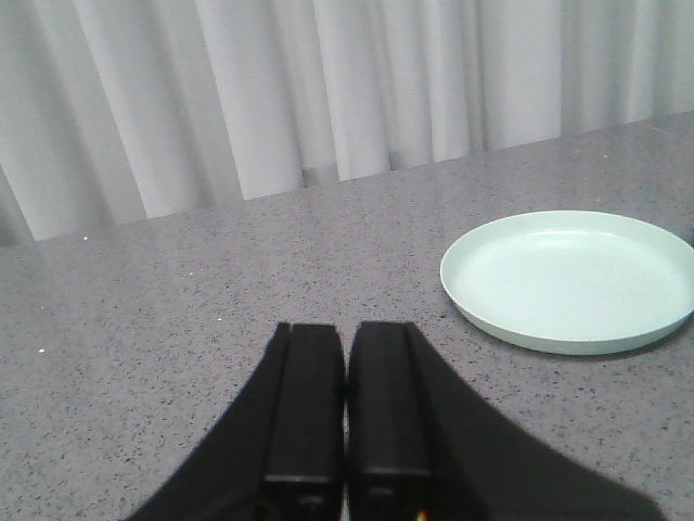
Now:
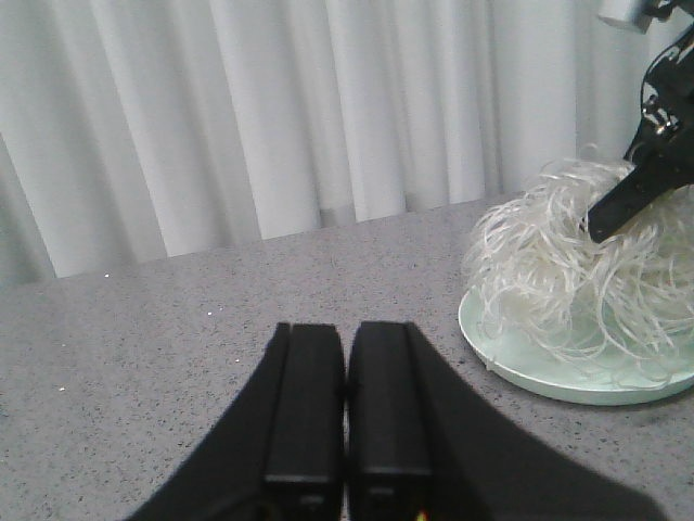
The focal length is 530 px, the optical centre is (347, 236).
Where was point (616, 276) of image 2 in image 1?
moved
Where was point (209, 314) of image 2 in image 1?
[191, 274]
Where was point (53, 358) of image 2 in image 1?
[32, 321]
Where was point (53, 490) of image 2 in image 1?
[35, 448]
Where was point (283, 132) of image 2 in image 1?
[262, 89]
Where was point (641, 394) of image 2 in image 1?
[618, 343]
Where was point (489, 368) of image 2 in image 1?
[470, 322]
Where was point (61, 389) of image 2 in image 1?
[40, 350]
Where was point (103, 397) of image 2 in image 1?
[84, 358]
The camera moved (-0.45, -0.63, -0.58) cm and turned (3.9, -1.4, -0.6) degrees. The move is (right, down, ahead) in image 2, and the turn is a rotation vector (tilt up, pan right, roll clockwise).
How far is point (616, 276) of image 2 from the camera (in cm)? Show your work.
Same point in image 1: it moved, so can't triangulate
Depth by eye ≈ 33.3 cm
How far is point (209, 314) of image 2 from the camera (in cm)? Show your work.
Same point in image 1: (191, 274)
Lens distortion: small
With the camera's turn undone = (191, 274) rotated by (-3.9, 1.4, 0.6) degrees = (203, 309)
Disparity in x = 203 − 209 = -6 px, too small to triangulate
Depth by eye ≈ 55.3 cm
